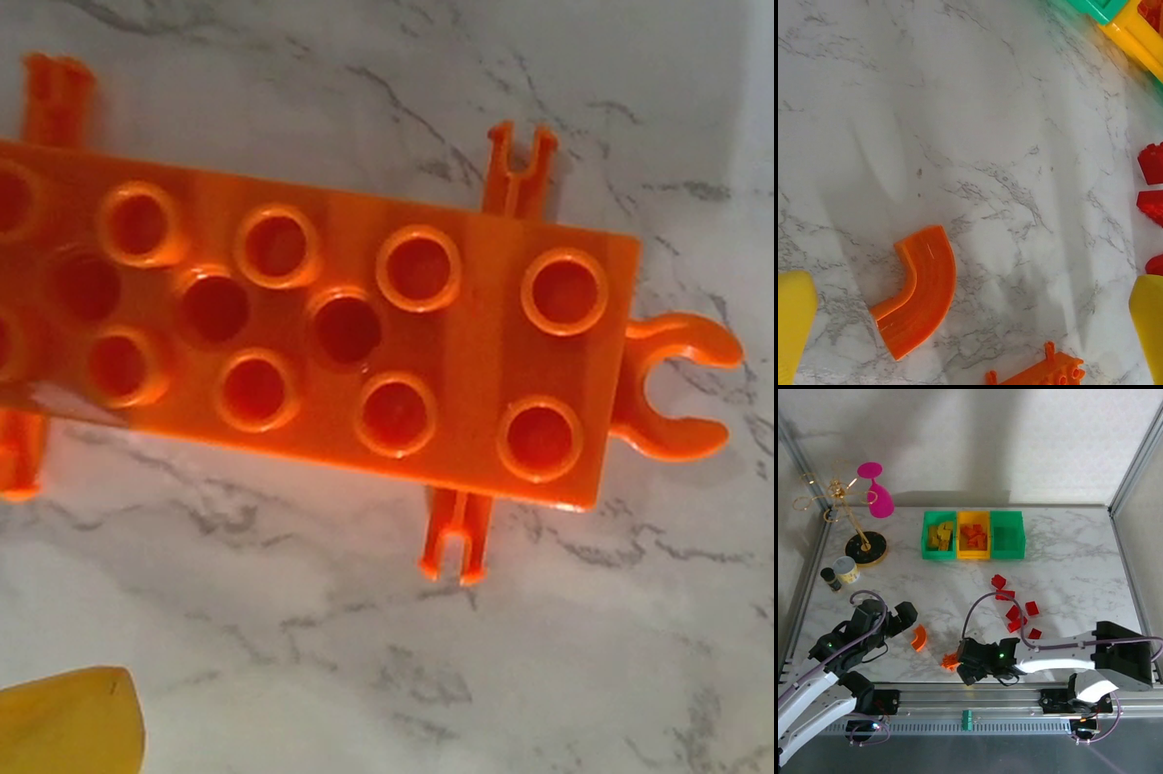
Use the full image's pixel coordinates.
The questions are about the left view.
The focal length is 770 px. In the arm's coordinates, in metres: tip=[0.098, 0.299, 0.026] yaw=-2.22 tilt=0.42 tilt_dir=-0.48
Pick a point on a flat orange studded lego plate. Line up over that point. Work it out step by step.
Flat orange studded lego plate: pixel (239, 314)
Where the gripper would land: (484, 670)
Error right in the picture ≈ -0.028 m
Error up in the picture ≈ 0.047 m
Picture right, in the arm's axes = (cos(yaw), sin(yaw)) = (cos(-2.22), sin(-2.22)) = (-0.605, -0.797)
Picture up, in the arm's axes = (-sin(yaw), cos(yaw)) = (0.797, -0.605)
Move = error right × picture right + error up × picture up = -0.028 × (-0.605, -0.797) + 0.047 × (0.797, -0.605) = (0.054, -0.006) m
New position = tip + move = (0.098, 0.299) + (0.054, -0.006) = (0.152, 0.293) m
Length of the move = √(0.054² + (-0.006)²) = 0.054 m
Lined up to begin with (within 0.02 m)? 0.054 ≥ 0.02, so no
